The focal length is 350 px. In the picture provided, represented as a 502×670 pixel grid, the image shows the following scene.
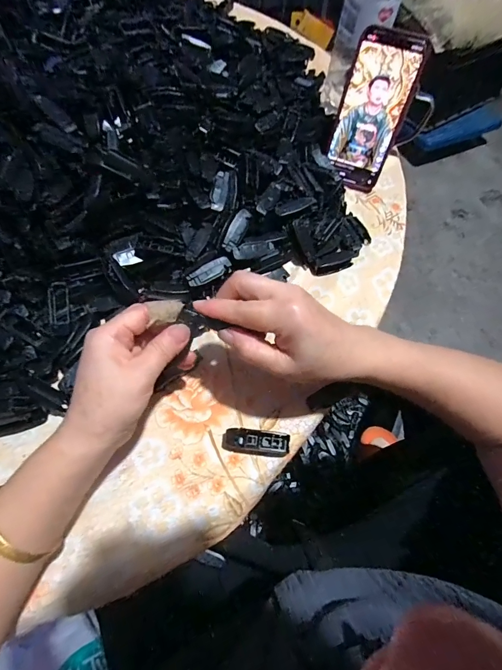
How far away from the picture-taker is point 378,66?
389mm

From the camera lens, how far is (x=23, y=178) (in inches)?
12.39

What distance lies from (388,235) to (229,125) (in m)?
0.233

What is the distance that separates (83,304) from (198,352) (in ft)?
0.417

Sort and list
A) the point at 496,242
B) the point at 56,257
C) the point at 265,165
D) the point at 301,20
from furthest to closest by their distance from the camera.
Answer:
the point at 301,20 > the point at 496,242 > the point at 265,165 > the point at 56,257

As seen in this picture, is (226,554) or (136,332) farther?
(226,554)

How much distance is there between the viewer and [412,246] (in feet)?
4.952

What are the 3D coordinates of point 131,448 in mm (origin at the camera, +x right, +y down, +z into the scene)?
(-107, 102, 310)

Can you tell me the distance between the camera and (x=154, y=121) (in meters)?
0.354

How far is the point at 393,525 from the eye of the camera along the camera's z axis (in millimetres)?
392

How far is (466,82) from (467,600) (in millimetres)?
1706

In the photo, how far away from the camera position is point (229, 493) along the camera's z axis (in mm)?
294

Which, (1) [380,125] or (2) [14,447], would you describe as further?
(1) [380,125]

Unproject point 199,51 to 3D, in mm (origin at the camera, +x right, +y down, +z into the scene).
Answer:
(-64, -352, 431)

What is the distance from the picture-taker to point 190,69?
403 millimetres

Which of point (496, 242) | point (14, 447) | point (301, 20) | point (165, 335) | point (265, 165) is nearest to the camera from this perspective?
point (165, 335)

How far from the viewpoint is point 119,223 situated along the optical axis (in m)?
0.358

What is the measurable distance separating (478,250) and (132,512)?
5.175ft

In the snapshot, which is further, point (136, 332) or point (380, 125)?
point (380, 125)

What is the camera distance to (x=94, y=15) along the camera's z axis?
1.642 ft

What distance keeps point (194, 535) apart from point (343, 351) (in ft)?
0.626

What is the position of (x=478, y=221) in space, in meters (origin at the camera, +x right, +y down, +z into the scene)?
(0.946, -0.471, 1.445)

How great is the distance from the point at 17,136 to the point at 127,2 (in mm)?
362
